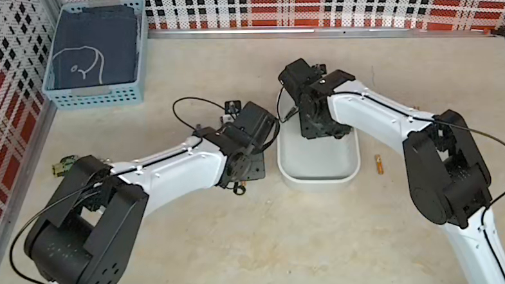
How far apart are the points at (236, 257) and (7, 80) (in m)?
0.612
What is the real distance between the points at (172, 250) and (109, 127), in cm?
33.2
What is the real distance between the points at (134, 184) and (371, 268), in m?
0.533
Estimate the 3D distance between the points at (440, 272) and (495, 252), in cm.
25.8
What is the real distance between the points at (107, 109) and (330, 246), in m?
0.578
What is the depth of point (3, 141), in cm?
98.7
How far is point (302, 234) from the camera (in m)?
0.895
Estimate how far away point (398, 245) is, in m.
0.889
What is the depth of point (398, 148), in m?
0.652
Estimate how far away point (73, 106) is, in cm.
107.5
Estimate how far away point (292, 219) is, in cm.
91.2
